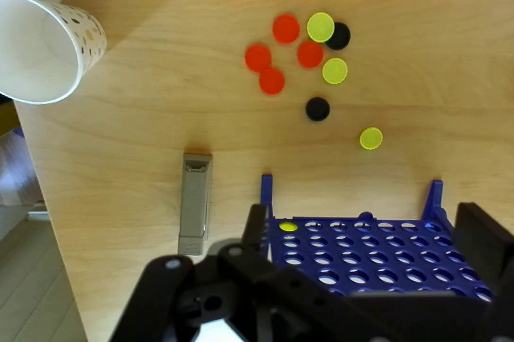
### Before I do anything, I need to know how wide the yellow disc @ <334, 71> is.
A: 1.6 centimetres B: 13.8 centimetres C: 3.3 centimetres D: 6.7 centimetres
C

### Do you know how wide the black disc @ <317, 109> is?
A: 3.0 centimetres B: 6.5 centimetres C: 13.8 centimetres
A

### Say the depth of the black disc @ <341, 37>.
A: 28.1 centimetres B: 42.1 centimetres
B

